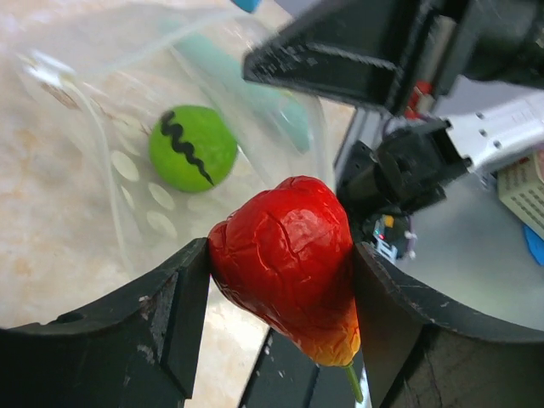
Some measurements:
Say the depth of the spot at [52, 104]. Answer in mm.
339 millimeters
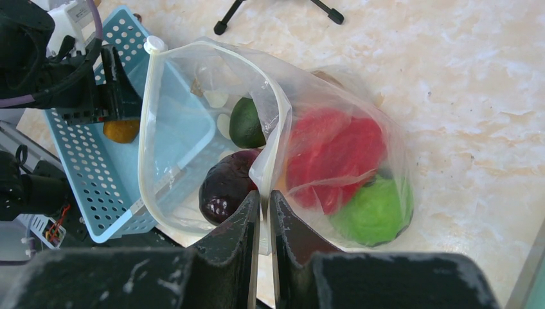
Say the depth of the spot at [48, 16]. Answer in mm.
273 millimeters
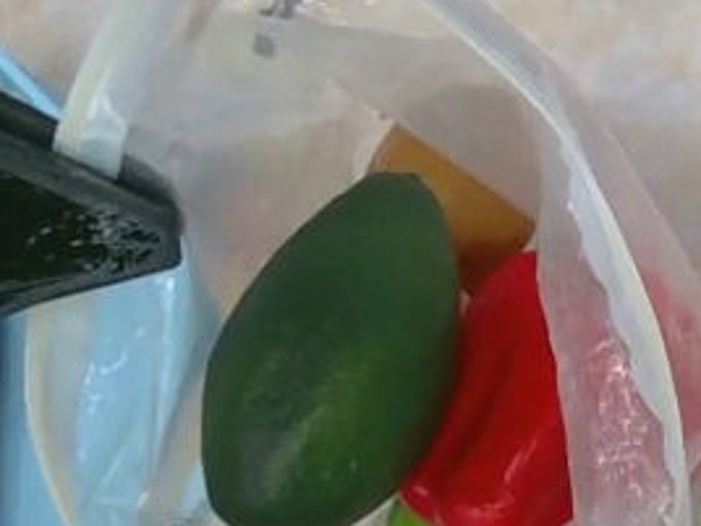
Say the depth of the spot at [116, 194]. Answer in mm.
215 millimeters
